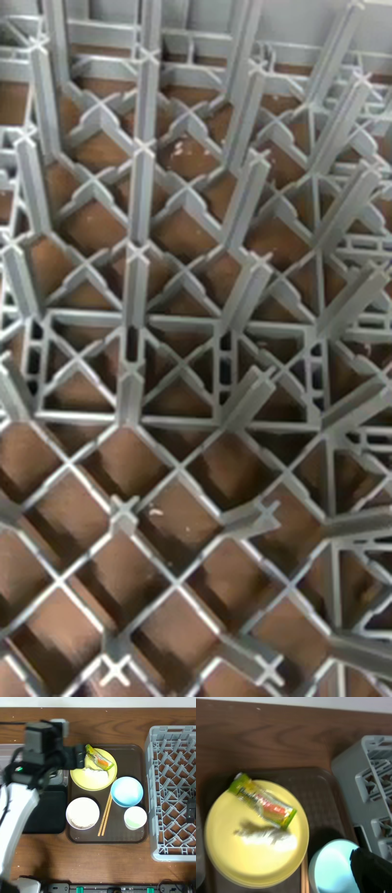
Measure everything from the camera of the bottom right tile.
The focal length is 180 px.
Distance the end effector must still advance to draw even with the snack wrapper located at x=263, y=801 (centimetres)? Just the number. 22.2
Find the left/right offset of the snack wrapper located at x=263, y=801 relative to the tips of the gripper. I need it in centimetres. 1.4 left
